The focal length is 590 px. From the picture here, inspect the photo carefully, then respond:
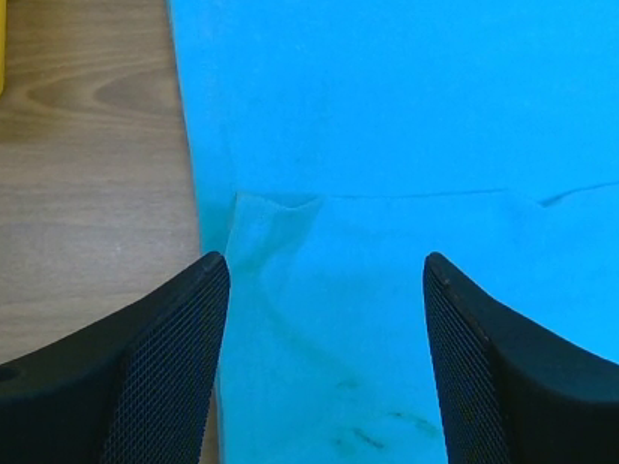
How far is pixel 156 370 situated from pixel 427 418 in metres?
0.201

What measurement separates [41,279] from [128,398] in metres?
0.191

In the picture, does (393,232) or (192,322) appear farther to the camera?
(393,232)

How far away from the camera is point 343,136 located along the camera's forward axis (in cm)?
27.8

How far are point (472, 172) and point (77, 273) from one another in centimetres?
18.8

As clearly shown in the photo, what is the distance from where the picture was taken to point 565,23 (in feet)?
0.989

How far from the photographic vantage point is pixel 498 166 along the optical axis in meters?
0.288

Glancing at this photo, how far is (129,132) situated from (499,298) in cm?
19.0

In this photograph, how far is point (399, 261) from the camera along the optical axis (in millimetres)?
276

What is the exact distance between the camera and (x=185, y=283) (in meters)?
0.122

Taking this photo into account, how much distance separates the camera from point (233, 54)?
0.273 metres

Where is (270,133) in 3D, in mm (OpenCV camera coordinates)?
(-18, -46, 273)

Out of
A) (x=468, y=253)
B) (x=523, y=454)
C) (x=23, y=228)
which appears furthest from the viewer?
(x=468, y=253)

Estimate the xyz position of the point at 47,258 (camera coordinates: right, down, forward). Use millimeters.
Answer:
(-111, 11, 256)

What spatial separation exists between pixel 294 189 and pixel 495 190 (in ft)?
0.329

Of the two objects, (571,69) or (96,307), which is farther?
(571,69)

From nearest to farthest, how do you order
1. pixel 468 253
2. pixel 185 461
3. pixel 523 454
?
pixel 523 454 < pixel 185 461 < pixel 468 253

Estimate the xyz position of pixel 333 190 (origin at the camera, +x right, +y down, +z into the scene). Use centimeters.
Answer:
(1.1, -1.9, 27.5)

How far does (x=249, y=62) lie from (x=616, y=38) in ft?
0.662

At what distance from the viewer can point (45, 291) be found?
255 mm

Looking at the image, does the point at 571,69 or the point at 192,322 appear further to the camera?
the point at 571,69

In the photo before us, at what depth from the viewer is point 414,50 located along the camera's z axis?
287 millimetres

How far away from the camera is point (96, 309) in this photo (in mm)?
258
